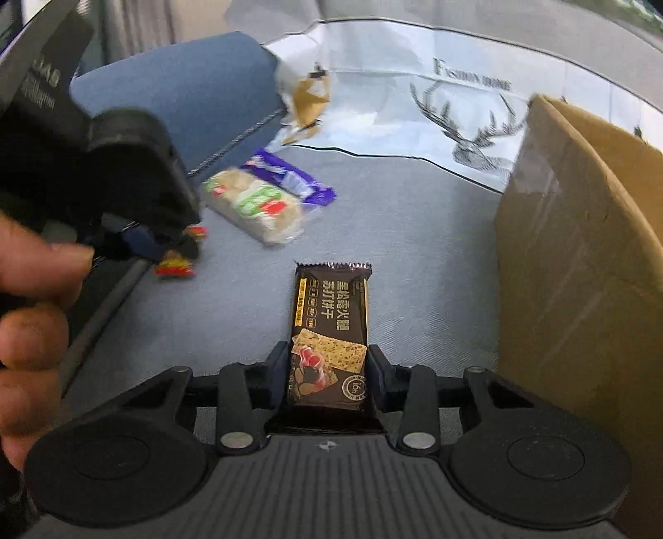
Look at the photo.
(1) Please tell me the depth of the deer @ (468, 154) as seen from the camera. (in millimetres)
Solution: 359mm
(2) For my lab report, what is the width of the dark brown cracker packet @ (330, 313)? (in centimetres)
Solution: 3.5cm
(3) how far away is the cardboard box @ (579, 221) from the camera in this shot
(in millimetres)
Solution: 104mm
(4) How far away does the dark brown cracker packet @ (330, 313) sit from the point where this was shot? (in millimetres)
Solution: 151mm
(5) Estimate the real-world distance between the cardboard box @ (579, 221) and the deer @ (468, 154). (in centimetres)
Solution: 29.9cm
